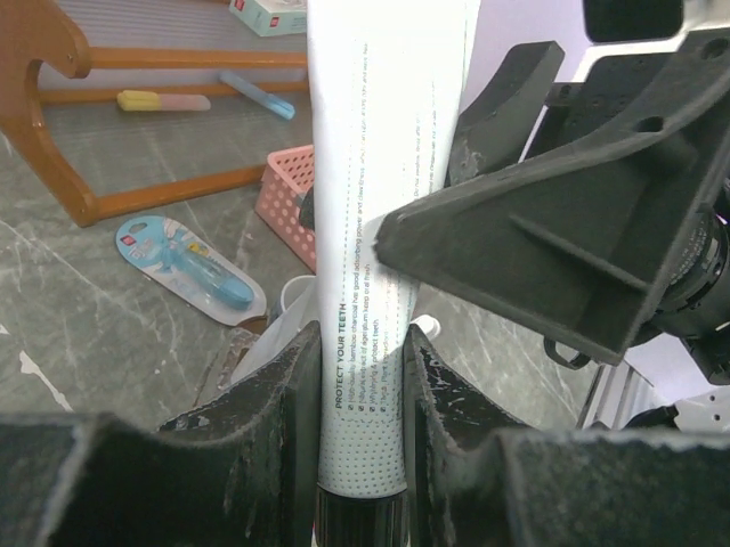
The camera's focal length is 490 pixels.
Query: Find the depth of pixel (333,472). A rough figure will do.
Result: about 0.13 m
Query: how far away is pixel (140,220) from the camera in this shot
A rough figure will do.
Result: about 0.52 m
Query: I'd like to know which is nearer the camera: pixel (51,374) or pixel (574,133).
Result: pixel (574,133)
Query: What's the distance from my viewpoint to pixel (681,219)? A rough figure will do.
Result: about 0.13 m
